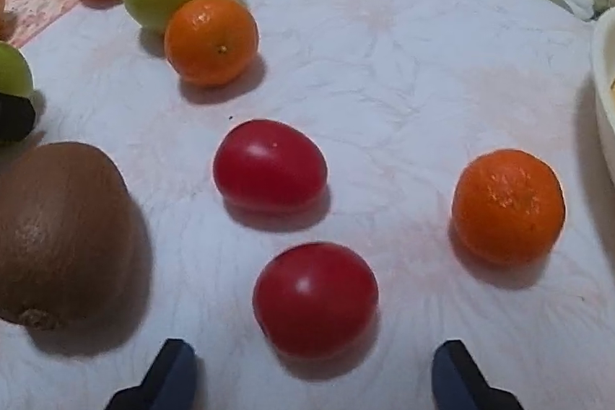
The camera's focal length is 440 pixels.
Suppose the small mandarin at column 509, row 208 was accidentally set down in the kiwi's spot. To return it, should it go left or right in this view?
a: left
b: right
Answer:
b
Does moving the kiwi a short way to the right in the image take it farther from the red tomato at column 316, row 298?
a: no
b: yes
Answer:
a
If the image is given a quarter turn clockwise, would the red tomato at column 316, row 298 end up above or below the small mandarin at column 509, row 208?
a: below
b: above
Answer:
b
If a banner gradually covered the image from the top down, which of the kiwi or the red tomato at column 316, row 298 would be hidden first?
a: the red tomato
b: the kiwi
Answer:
b
